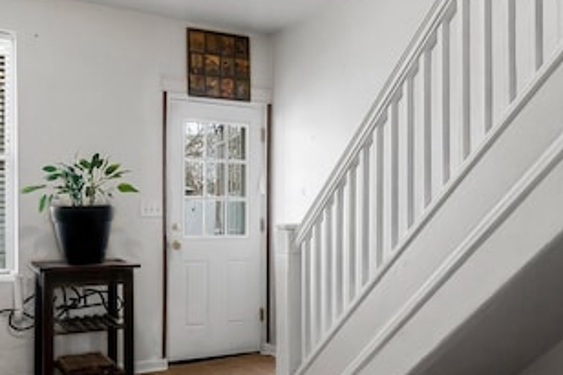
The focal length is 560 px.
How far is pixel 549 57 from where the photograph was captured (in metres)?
1.71

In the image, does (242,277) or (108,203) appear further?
(242,277)

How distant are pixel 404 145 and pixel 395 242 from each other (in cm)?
37

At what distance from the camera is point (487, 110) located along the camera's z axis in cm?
190

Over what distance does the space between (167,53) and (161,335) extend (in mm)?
2149

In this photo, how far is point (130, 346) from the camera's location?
336 centimetres

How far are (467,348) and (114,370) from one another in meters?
2.25

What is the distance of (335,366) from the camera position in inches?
97.7

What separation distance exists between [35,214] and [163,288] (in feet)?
3.62

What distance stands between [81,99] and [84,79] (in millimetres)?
146

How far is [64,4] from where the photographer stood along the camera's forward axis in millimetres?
3829

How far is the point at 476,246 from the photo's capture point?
6.17ft

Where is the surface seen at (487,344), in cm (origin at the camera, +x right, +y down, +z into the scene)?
(78, 61, 219)

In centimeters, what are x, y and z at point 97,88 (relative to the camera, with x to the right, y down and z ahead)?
(-133, -70, 393)

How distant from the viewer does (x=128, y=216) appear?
4054 mm

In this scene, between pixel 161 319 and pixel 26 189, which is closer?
pixel 26 189

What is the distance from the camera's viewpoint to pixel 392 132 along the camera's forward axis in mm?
2217

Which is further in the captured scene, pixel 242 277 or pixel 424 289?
pixel 242 277

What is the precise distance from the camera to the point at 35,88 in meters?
3.70

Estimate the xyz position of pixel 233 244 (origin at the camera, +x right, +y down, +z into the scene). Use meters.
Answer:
(-0.41, 0.47, 4.53)

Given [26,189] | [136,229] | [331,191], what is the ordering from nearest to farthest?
[331,191]
[26,189]
[136,229]

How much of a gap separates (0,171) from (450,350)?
10.0 feet

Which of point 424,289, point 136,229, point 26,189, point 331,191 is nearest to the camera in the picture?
point 424,289
